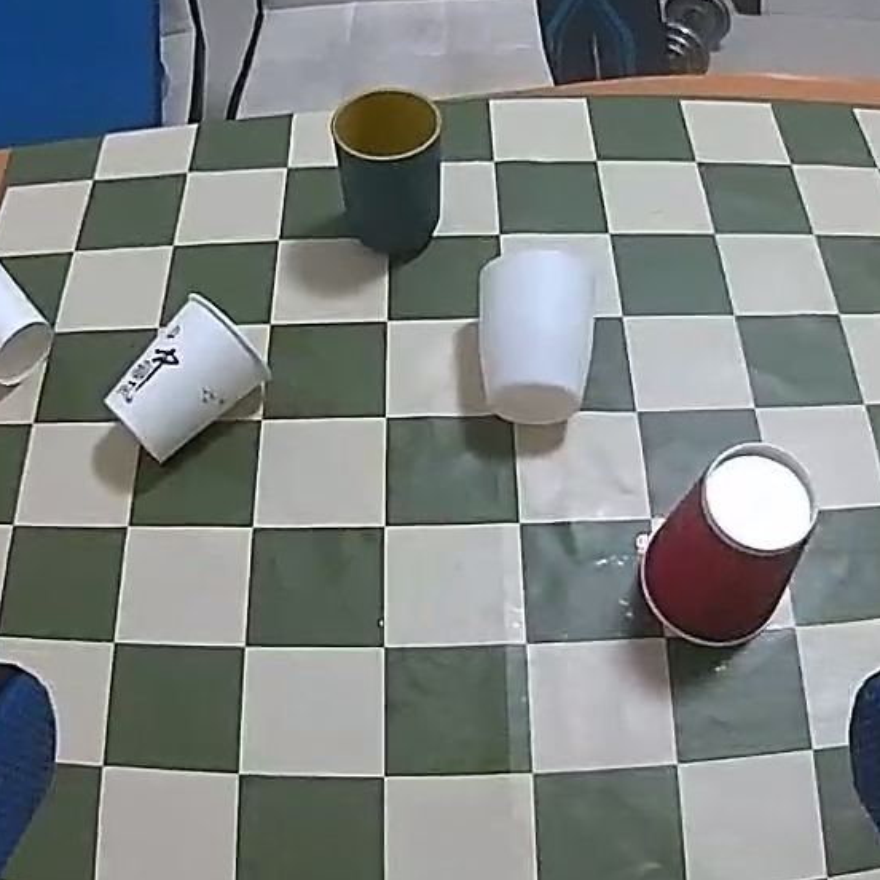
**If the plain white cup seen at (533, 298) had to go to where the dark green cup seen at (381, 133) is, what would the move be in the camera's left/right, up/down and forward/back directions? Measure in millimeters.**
96 millimeters left; 119 millimeters up; 62 millimeters forward.

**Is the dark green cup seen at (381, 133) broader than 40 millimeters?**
Yep.

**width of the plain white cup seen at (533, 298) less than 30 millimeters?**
Nope.

